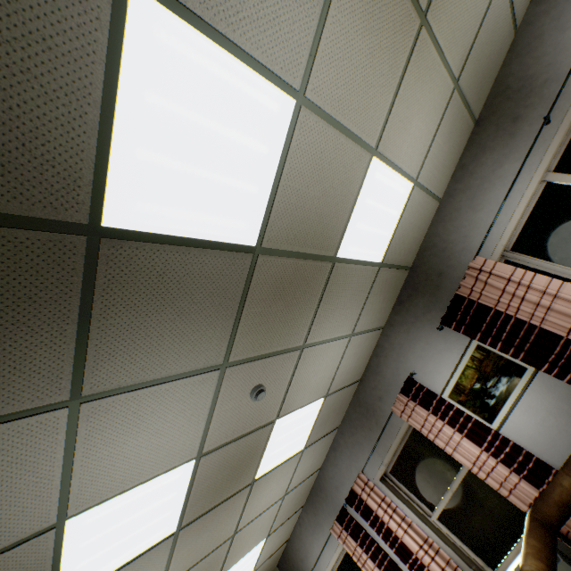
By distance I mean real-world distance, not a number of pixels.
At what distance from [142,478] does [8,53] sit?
8.64 ft

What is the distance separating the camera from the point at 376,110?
7.57ft

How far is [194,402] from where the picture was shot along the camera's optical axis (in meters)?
2.28

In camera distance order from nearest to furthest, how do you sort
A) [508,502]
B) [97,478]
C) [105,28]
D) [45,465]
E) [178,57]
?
[105,28] → [178,57] → [45,465] → [97,478] → [508,502]

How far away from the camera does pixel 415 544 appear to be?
13.1 feet

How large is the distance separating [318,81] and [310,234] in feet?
3.40

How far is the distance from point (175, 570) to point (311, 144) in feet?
15.1

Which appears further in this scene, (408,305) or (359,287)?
(408,305)

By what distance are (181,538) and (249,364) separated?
2.16 m

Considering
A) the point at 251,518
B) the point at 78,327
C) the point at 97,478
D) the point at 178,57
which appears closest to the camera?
the point at 178,57

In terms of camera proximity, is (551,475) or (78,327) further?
(551,475)

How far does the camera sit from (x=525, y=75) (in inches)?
132

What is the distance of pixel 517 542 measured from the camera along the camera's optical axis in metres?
3.48

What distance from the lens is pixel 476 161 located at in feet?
12.1

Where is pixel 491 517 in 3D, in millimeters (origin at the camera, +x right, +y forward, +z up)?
(2643, 3670, -2988)

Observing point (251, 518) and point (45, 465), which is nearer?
point (45, 465)

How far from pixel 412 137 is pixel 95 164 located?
2.78 metres

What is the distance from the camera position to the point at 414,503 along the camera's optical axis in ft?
14.1

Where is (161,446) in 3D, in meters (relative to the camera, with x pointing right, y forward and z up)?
(-0.97, 2.24, -1.26)

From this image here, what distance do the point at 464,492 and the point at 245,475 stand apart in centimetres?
299

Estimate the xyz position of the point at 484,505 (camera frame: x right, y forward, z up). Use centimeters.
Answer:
(259, 372, -287)

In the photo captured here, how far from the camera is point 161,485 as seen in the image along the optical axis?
2430 mm

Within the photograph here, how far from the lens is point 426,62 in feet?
8.13
